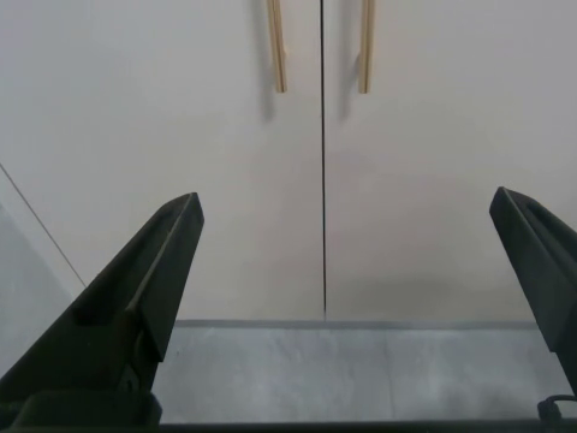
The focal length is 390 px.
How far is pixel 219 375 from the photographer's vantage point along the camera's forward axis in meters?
0.73

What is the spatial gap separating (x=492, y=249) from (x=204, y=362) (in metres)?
0.55

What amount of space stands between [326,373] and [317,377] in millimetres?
17

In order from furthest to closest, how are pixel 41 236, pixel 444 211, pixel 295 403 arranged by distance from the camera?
pixel 295 403, pixel 41 236, pixel 444 211

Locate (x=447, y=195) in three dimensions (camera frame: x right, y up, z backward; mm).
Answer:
(196, 26, -463)

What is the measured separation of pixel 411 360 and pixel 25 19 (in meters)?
0.74

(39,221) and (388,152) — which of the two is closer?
(388,152)

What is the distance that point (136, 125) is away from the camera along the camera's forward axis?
42.5 cm

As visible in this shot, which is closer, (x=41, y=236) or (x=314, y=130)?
(x=314, y=130)

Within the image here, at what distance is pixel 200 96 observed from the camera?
395 millimetres

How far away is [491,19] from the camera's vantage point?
0.32m

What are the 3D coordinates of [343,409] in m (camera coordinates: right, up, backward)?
(0.096, -0.338, -0.669)

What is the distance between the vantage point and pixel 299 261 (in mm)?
568

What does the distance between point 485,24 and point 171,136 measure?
32.6 cm

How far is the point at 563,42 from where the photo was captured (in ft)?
1.08

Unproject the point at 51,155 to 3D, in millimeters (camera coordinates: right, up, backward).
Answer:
(-269, 69, -462)

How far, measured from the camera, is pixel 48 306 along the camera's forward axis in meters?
0.63

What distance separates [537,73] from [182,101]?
0.35 meters

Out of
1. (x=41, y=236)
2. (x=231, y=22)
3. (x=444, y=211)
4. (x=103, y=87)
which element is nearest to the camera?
(x=231, y=22)

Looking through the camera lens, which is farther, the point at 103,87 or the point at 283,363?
the point at 283,363

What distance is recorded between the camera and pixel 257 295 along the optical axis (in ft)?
2.08

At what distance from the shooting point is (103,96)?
404 millimetres

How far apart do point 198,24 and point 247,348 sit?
1.941ft
